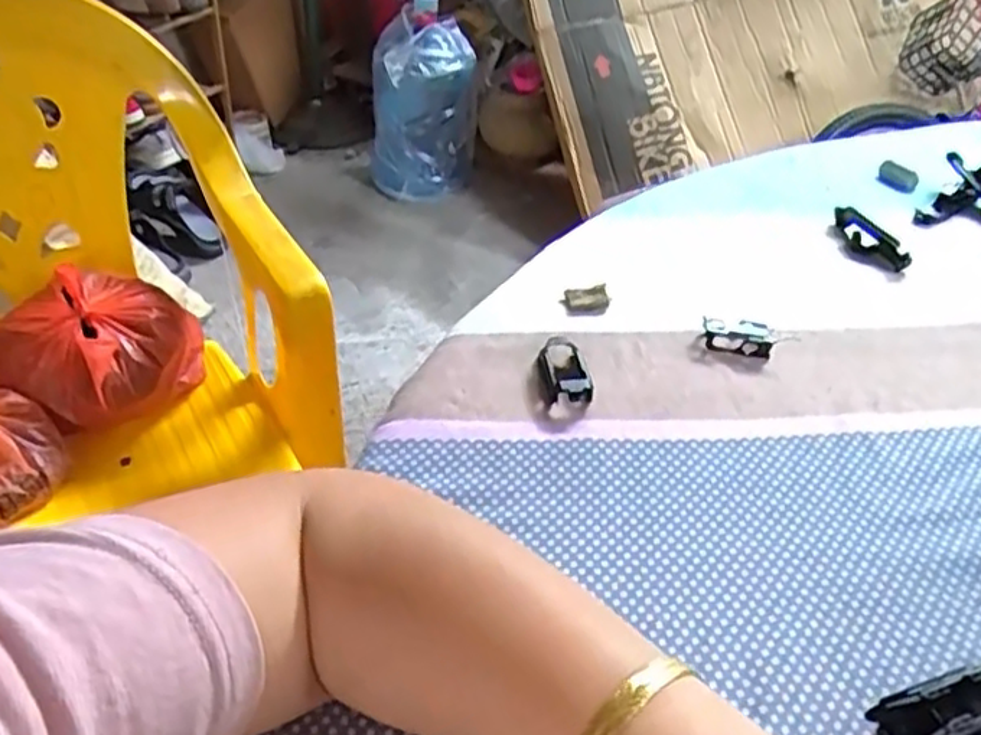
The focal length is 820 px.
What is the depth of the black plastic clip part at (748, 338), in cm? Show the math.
Endpoints: (702, 320), (796, 337)
Physical size ≈ 5.4 cm
Size in the image = √((796 − 702)² + (337 − 320)²) = 96 px
Distance from the camera = focal length × physical size ÷ size in the image = 820 × 5.4 ÷ 96 = 46.1 cm
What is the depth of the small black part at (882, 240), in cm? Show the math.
Endpoints: (834, 210), (910, 264)
Physical size ≈ 6.3 cm
Size in the image = √((910 − 834)² + (264 − 210)²) = 93 px
Distance from the camera = focal length × physical size ÷ size in the image = 820 × 6.3 ÷ 93 = 55.5 cm
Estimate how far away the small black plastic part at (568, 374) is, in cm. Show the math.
Endpoints: (549, 338), (549, 413)
Physical size ≈ 4.0 cm
Size in the image = 413 − 338 = 75 px
Distance from the camera = focal length × physical size ÷ size in the image = 820 × 4.0 ÷ 75 = 43.7 cm
